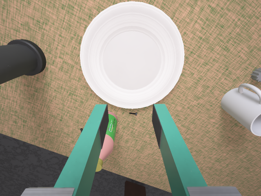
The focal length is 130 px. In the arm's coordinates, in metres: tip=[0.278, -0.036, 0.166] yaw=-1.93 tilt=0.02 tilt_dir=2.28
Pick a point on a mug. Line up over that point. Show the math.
Mug: pixel (244, 106)
Going straight down, the gripper lands at: (131, 62)
Gap right in the image ≈ 0.283 m
Gap up in the image ≈ -0.096 m
Image right, in the arm's axes = (cos(yaw), sin(yaw)) = (cos(-1.93), sin(-1.93)) = (-0.352, -0.936)
Image up, in the arm's axes = (-sin(yaw), cos(yaw)) = (0.936, -0.352)
Move = gap right × image right + gap up × image up = 0.283 × (-0.352, -0.936) + (-0.096) × (0.936, -0.352) = (-0.189, -0.231) m
Goal = tip + move = (0.278, -0.036) + (-0.189, -0.231) = (0.089, -0.267) m
Distance to move = √((-0.189)² + (-0.231)²) = 0.298 m
Lined up to begin with (within 0.02 m)? 0.298 ≥ 0.02, so no
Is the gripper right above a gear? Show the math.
Gear: pixel (256, 75)
Going straight down, the gripper lands at: (131, 62)
Gap right in the image ≈ 0.336 m
Gap up in the image ≈ -0.033 m
Image right, in the arm's axes = (cos(yaw), sin(yaw)) = (cos(-1.93), sin(-1.93)) = (-0.352, -0.936)
Image up, in the arm's axes = (-sin(yaw), cos(yaw)) = (0.936, -0.352)
Move = gap right × image right + gap up × image up = 0.336 × (-0.352, -0.936) + (-0.033) × (0.936, -0.352) = (-0.149, -0.303) m
Goal = tip + move = (0.278, -0.036) + (-0.149, -0.303) = (0.129, -0.339) m
Distance to move = √((-0.149)² + (-0.303)²) = 0.338 m
Lined up (within 0.02 m)? 0.338 ≥ 0.02, so no
